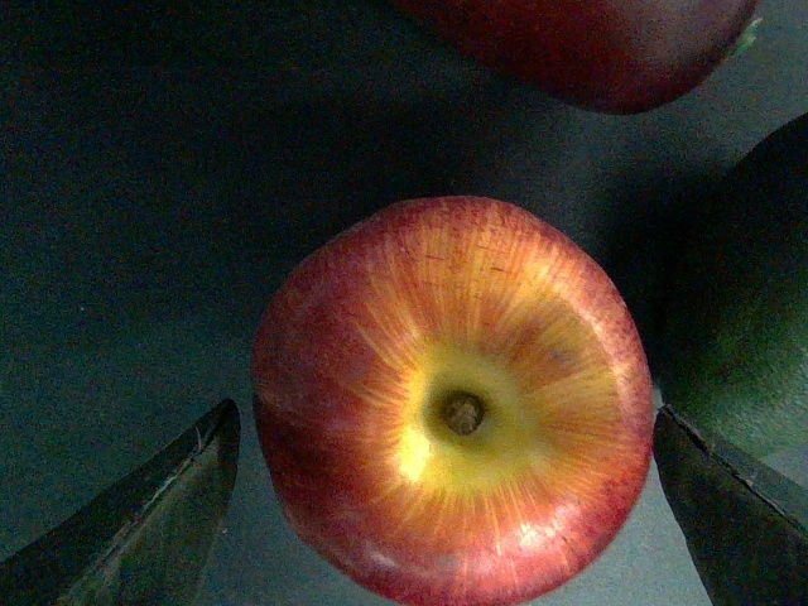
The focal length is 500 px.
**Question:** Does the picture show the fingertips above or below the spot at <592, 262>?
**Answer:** below

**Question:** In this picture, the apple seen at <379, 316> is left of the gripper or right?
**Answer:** left

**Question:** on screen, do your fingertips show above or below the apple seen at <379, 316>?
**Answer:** below

